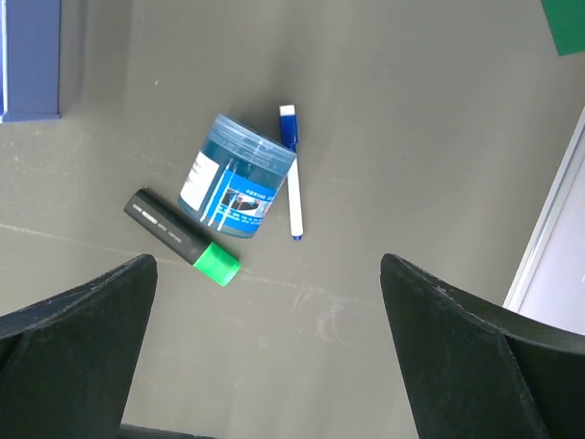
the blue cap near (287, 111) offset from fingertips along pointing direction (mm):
169
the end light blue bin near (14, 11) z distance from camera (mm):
220
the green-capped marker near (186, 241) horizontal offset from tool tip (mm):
71 left
